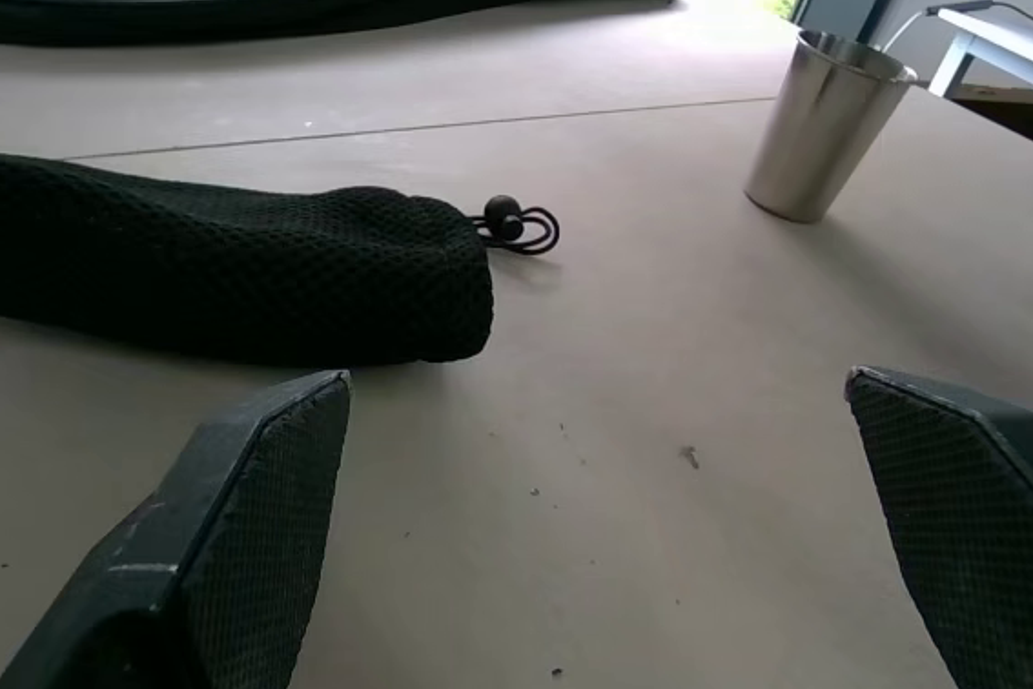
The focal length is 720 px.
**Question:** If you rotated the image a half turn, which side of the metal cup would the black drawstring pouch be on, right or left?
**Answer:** right

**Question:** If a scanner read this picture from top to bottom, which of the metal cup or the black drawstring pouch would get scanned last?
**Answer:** the black drawstring pouch

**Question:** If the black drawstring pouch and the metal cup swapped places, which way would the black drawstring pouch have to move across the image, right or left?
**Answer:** right

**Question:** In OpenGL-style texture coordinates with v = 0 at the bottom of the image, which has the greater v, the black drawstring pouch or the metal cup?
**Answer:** the metal cup

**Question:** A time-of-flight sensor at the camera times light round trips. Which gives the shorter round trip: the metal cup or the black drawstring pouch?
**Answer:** the black drawstring pouch

